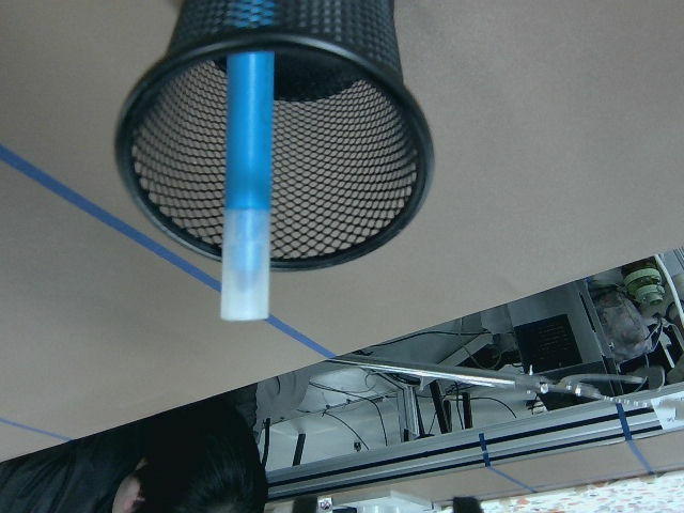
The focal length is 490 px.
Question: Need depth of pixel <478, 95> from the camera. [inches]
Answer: 9.5

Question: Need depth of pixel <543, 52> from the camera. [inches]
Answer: 8.8

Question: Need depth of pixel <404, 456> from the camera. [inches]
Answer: 41.7

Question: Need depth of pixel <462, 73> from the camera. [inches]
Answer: 9.1

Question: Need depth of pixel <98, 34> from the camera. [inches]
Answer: 8.3

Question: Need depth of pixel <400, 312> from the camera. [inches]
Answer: 16.1

